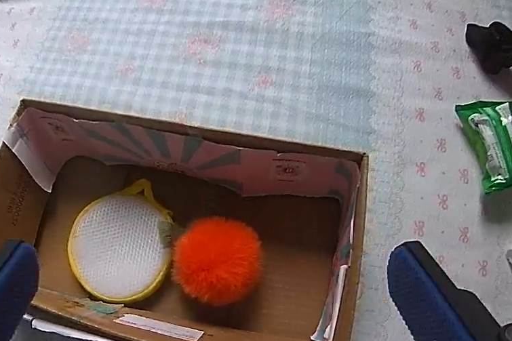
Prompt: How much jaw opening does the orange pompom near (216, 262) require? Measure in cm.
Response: about 7 cm

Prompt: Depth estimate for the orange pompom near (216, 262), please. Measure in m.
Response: about 0.32 m

